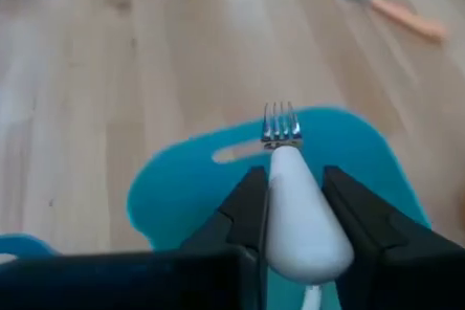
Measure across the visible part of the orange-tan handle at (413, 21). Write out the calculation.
Physical span ≈ 10.4 cm
Edges: (370, 1), (445, 36)
Span in pixels = √((445 − 370)² + (36 − 1)²) = 83 px
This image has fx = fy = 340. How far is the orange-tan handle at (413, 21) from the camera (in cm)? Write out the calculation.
Depth = focal length × physical span / span in pixels = 340 × 10.4 / 83 = 42.6 cm
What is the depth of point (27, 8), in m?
0.537
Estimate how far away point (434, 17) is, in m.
0.423
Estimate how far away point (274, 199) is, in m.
0.085
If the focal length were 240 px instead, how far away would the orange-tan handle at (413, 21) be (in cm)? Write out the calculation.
Depth = focal length × physical span / span in pixels = 240 × 10.4 / 83 = 30.1 cm
